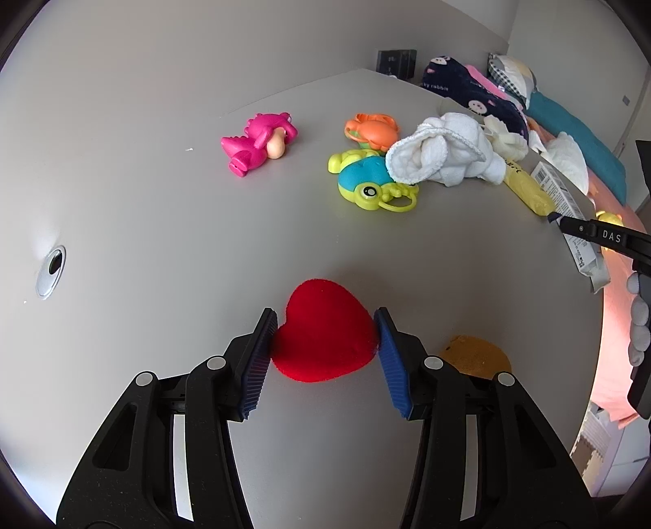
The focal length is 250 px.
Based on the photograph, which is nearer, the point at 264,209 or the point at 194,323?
the point at 194,323

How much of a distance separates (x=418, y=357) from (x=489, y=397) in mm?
31

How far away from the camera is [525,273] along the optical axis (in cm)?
15.5

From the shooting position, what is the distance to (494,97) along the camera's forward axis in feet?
1.340

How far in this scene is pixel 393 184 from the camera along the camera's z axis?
6.32 inches

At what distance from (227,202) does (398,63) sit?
1.752 feet

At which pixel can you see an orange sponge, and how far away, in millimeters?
(476,354), 104 millimeters

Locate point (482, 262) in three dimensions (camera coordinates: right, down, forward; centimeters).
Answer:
(11.4, 0.3, 15.9)

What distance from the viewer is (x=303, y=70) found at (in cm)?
29.9

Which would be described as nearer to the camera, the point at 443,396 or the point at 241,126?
the point at 443,396

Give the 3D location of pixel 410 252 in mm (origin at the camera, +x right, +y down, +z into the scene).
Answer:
(56, -4, 161)

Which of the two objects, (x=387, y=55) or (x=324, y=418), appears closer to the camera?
(x=324, y=418)

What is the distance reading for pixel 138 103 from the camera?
16.8 cm

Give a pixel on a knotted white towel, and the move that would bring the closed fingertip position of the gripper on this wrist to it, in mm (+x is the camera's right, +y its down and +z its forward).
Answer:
(440, 155), offset (68, -97, 0)

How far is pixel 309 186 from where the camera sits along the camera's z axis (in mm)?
190

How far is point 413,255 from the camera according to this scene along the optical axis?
0.160 m

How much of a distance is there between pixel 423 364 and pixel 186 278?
14.5cm

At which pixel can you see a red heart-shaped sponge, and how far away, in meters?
[322,338], 0.100 meters

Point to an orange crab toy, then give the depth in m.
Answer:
(372,128), 0.193 m

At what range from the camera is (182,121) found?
226 mm

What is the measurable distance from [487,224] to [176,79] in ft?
1.118

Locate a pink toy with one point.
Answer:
(261, 143)

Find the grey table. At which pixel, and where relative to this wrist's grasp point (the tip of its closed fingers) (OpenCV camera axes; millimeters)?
[163,212], offset (-137, -74, 46)
